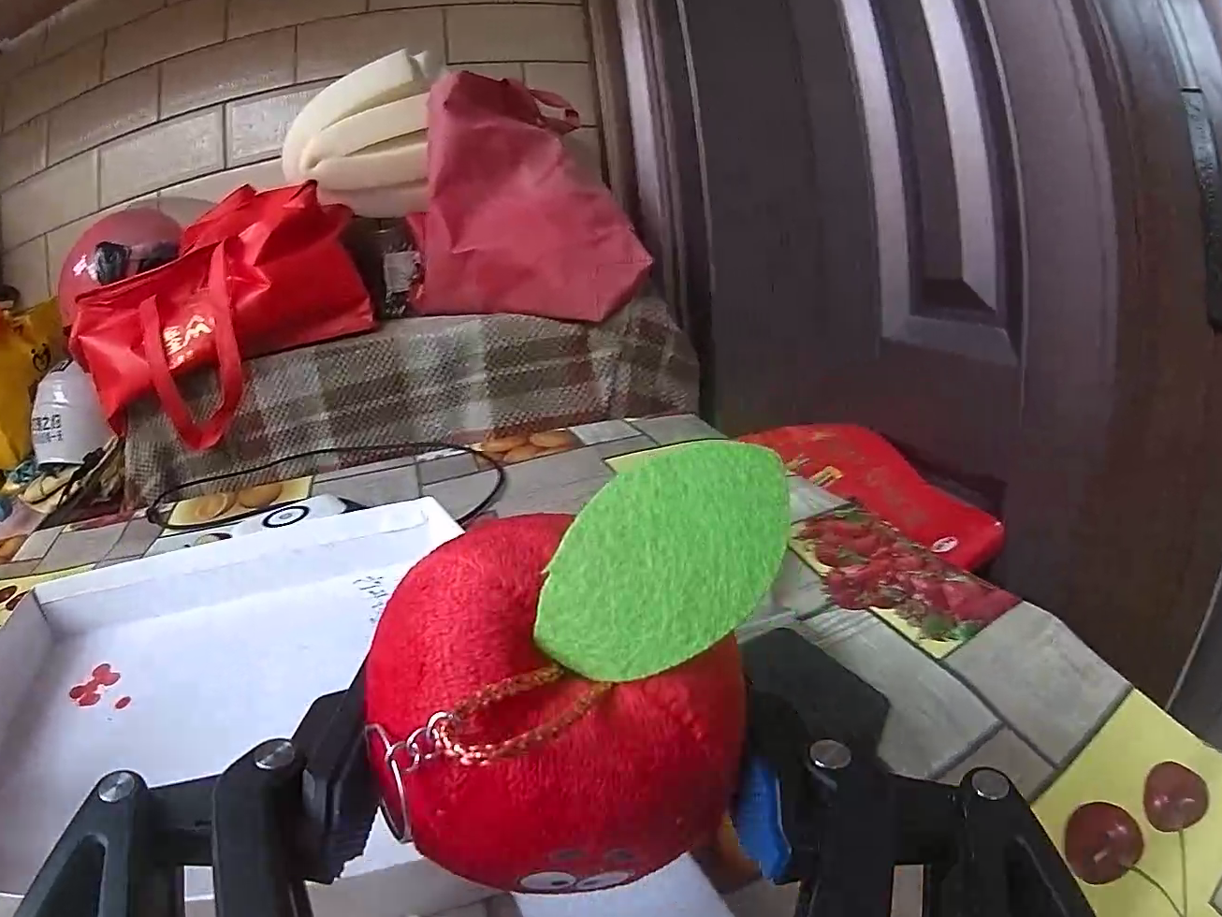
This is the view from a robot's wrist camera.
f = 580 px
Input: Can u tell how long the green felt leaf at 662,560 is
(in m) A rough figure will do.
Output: approx. 0.04 metres
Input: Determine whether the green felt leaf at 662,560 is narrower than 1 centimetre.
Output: no
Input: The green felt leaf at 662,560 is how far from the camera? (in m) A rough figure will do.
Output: approx. 0.08 metres
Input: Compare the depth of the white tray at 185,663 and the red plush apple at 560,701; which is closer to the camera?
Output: the red plush apple
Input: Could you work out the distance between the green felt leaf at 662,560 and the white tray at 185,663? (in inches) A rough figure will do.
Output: approx. 12 inches
